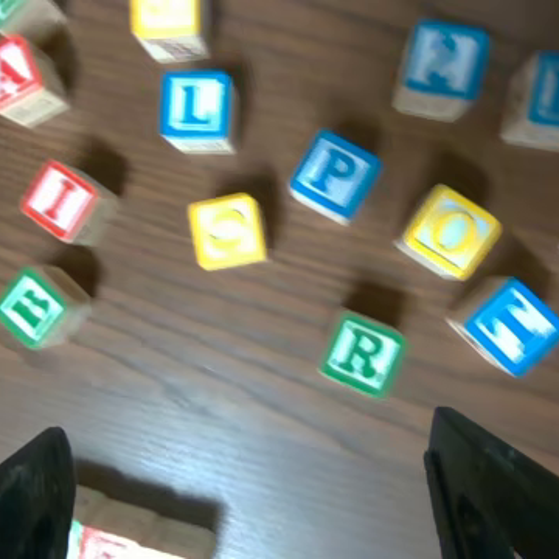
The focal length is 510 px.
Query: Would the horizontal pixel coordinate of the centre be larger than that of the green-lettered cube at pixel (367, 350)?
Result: no
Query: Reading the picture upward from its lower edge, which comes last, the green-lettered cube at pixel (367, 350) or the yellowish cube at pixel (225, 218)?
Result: the yellowish cube
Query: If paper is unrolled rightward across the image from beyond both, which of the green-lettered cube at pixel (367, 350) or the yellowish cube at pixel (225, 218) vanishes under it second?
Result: the green-lettered cube
